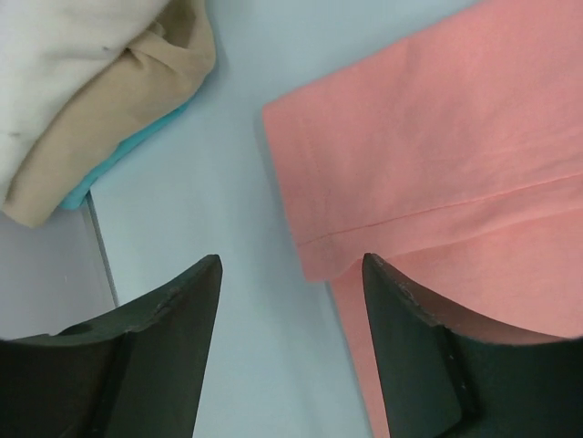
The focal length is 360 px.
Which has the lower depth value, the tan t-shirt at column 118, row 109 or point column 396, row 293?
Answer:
point column 396, row 293
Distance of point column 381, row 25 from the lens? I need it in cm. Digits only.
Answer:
18.1
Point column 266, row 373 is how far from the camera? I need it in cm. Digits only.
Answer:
22.2
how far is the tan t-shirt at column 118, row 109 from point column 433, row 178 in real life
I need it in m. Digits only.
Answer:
0.169
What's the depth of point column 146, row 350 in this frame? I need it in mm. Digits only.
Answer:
76
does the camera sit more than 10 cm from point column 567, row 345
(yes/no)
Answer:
no
